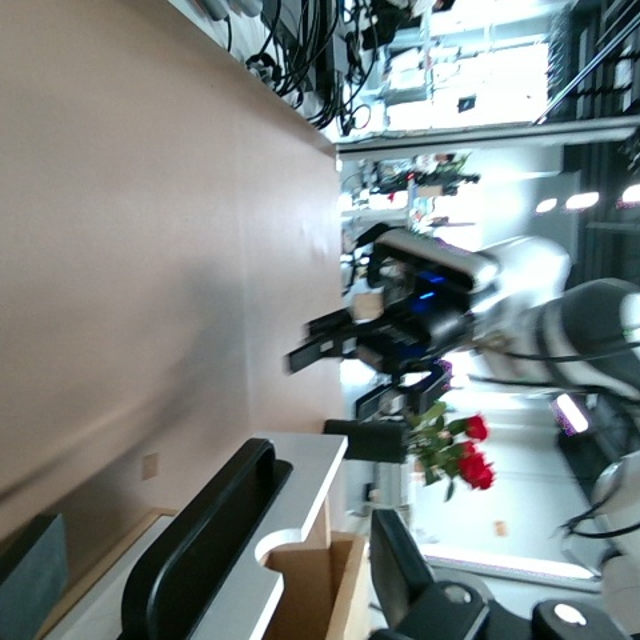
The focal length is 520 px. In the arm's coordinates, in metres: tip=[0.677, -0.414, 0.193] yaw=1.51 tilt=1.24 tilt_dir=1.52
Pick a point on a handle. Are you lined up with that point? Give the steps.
Handle: at (210, 548)
Going straight down, the gripper lands: left of the image
Gap right in the image ≈ 0.096 m
Gap up in the image ≈ -0.064 m
Image right, in the arm's axes = (cos(yaw), sin(yaw)) = (cos(1.51), sin(1.51)) = (0.061, 0.998)
Image up, in the arm's axes = (-sin(yaw), cos(yaw)) = (-0.998, 0.061)
Move = gap right × image right + gap up × image up = 0.096 × (0.061, 0.998) + (-0.064) × (-0.998, 0.061) = (0.070, 0.092) m
Goal = tip + move = (0.677, -0.414) + (0.070, 0.092) = (0.747, -0.322) m
Length of the move = √(0.070² + 0.092²) = 0.116 m
Lined up (within 0.02 m)? 0.116 ≥ 0.02, so no
